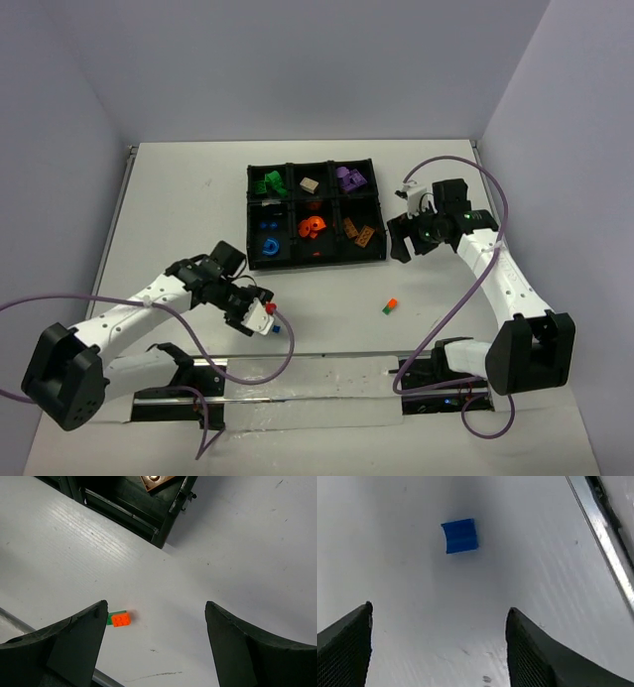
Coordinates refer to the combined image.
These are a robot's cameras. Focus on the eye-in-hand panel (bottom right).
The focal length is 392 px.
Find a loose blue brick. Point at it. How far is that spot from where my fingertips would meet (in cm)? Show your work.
Where the fingertips would meet: pixel (437, 615), depth ≈ 14.9 cm
Loose blue brick: pixel (458, 536), depth ≈ 20.2 cm
Ahead = object depth - fingertip depth = 20.2 - 14.9 = 5.3 cm
Right of the fingertips ≈ 0.9 cm
Down from the fingertips ≈ -3.5 cm
Straight-line distance = √(ahead² + right² + down²) = √(5.3² + 0.9² + (-3.5)²) = 6.4 cm
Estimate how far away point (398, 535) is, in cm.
21.2
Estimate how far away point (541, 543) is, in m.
0.197
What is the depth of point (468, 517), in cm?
20.3
